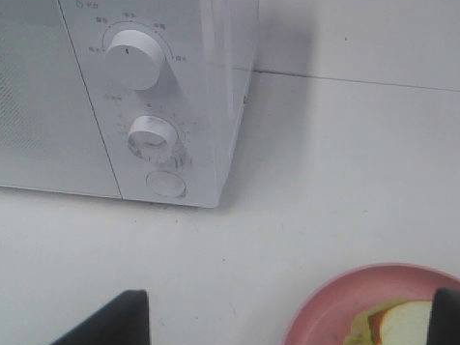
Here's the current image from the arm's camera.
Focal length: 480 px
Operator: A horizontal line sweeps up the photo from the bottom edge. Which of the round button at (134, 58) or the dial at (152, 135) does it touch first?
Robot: the dial
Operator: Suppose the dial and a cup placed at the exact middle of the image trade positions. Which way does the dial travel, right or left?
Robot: right
